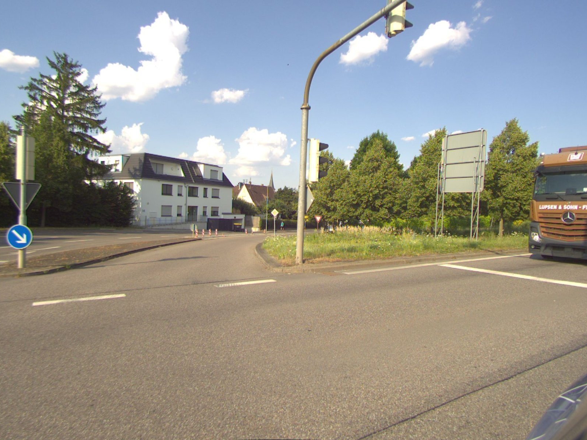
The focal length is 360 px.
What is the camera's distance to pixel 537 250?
497 inches

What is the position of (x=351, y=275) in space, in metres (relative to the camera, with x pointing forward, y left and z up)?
(8.75, -1.37, -1.28)

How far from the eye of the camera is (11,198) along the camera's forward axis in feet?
99.5

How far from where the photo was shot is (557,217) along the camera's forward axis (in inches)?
475

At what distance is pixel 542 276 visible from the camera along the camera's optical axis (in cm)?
906

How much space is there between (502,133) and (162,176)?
40367mm

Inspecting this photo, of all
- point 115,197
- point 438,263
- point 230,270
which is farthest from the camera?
point 115,197

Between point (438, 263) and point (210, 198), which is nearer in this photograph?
point (438, 263)

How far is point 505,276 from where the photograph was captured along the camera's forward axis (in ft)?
29.1

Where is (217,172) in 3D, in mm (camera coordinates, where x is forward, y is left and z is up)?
(61116, 12855, 7750)

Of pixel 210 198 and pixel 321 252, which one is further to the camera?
pixel 210 198

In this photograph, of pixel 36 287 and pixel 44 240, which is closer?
pixel 36 287

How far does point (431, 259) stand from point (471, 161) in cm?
829

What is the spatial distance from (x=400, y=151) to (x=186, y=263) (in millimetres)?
46848

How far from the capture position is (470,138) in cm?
1795

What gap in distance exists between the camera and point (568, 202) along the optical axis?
1185 centimetres

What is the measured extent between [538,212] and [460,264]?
13.5 feet

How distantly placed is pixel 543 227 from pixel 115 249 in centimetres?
1651

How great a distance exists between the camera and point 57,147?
31.0 m

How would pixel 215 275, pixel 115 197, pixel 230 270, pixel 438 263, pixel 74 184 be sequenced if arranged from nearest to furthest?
1. pixel 215 275
2. pixel 230 270
3. pixel 438 263
4. pixel 74 184
5. pixel 115 197

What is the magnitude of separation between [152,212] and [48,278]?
42857mm

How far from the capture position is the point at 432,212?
3143 centimetres

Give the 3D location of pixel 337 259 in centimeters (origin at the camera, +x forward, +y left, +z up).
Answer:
(1046, -125, -109)
